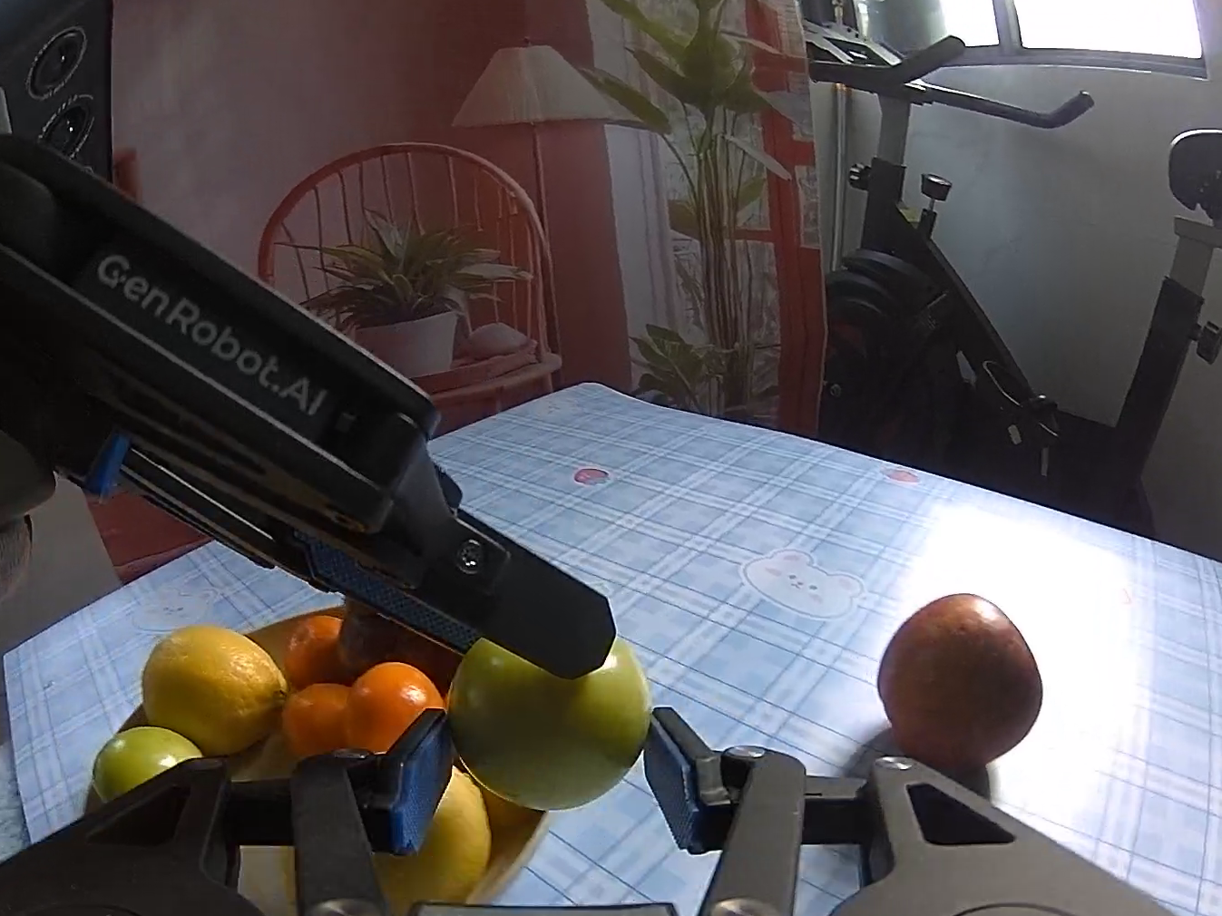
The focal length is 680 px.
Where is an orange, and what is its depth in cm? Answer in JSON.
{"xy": [390, 695], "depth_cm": 21.0}
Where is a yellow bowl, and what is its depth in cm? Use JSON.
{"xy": [268, 883], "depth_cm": 20.1}
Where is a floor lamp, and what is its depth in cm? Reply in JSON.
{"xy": [531, 85], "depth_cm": 76.7}
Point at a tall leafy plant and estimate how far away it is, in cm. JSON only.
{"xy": [702, 102], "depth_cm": 84.0}
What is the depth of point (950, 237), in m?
1.058
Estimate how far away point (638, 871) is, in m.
0.200
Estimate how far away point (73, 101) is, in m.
0.096
